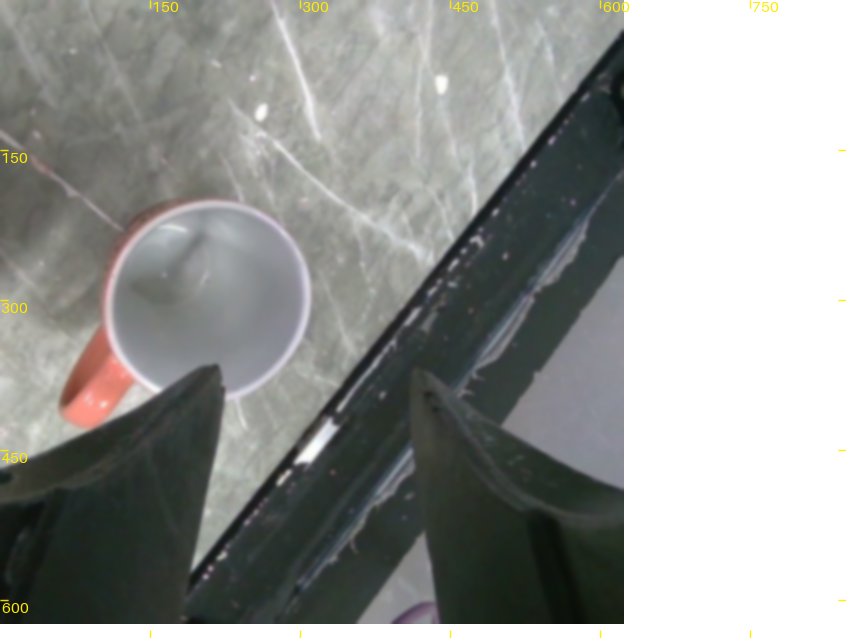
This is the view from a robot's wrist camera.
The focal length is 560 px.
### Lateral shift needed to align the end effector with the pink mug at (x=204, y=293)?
left 5.7 cm

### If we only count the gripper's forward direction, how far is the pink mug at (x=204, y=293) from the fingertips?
9.3 cm

